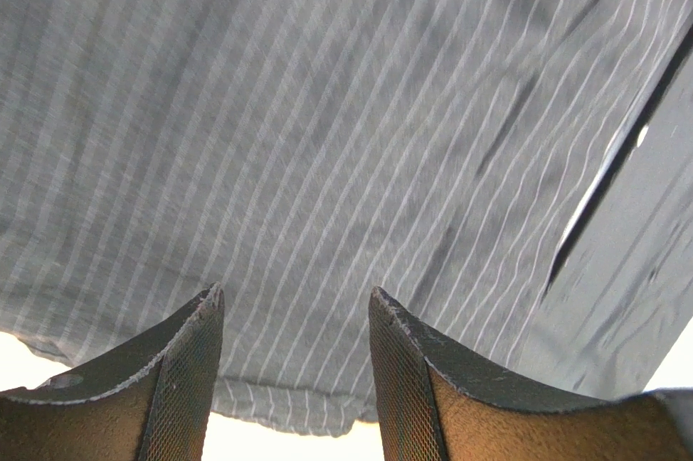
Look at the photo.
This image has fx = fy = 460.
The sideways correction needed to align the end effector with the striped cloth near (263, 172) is 1.9 centimeters left.
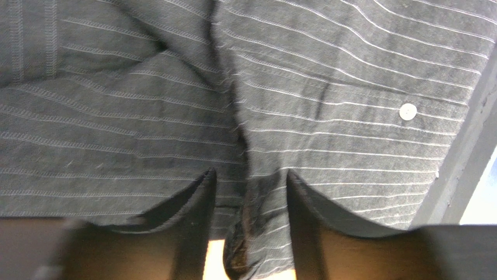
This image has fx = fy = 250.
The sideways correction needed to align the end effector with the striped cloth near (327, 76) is 4.6 centimeters right.
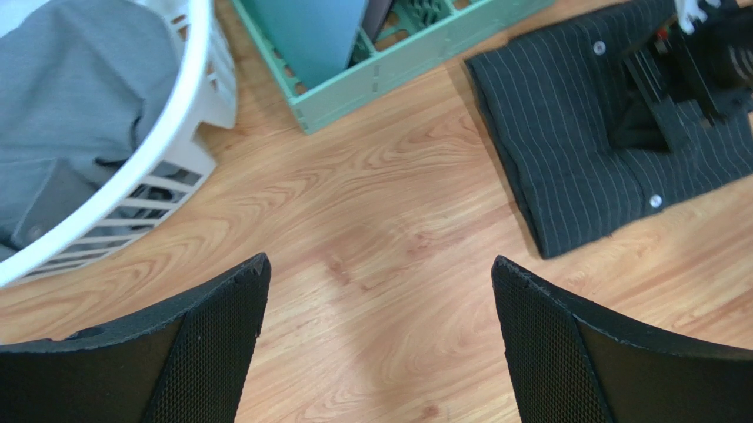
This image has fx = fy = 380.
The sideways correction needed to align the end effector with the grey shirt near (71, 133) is 27.7 centimeters left.
